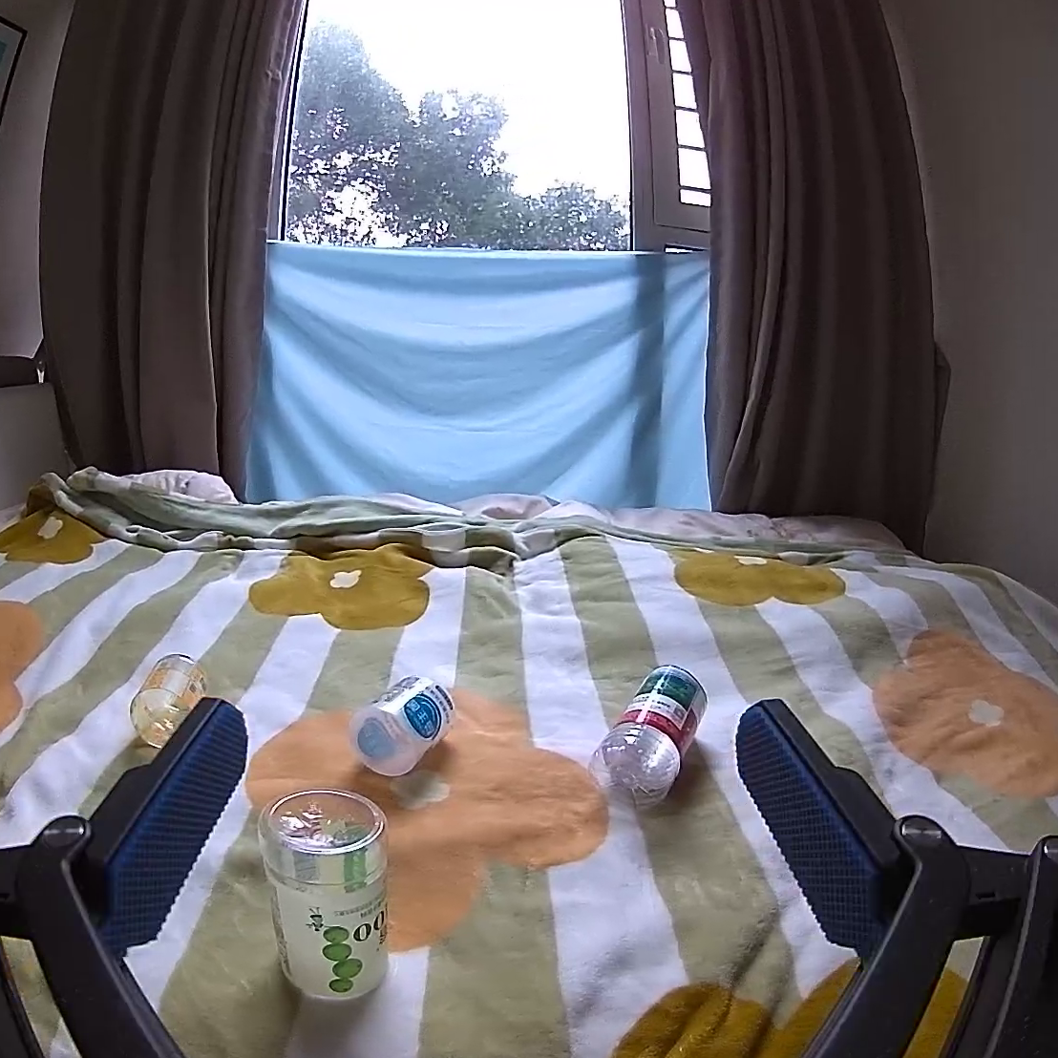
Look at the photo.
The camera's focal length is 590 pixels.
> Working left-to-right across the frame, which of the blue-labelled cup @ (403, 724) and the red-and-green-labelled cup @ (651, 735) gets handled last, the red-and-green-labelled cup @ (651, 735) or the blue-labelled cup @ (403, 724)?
the red-and-green-labelled cup
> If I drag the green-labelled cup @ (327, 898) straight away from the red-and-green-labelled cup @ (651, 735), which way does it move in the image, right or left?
left
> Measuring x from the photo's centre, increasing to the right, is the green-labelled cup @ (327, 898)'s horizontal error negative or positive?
negative
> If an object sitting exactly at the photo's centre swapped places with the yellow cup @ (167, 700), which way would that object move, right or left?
left
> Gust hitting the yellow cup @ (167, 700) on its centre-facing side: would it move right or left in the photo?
left
